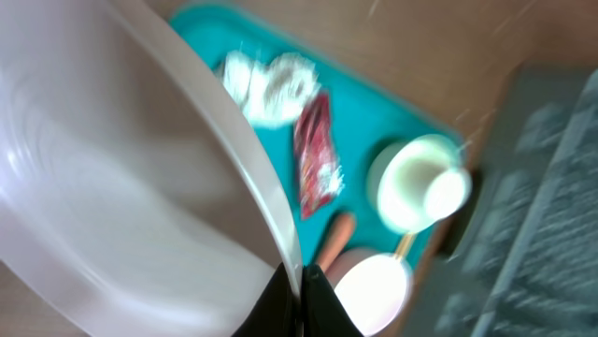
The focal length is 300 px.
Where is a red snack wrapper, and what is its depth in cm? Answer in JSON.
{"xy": [320, 177], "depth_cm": 35.0}
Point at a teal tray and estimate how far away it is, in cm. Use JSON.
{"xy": [377, 120], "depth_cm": 37.5}
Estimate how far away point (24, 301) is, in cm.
28.8
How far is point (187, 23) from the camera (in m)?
0.27
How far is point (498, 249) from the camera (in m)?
0.41
